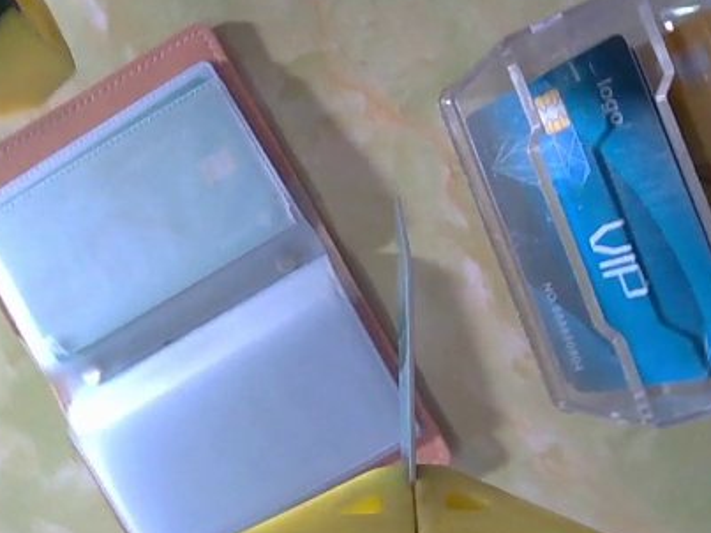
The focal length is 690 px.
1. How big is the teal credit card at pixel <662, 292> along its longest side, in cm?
8.7 centimetres, roughly.
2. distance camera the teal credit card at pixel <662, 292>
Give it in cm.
It's roughly 17.5 centimetres from the lens.
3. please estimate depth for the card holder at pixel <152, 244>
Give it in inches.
8.3 inches, roughly.
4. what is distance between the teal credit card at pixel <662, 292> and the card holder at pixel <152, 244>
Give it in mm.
They're about 148 millimetres apart.
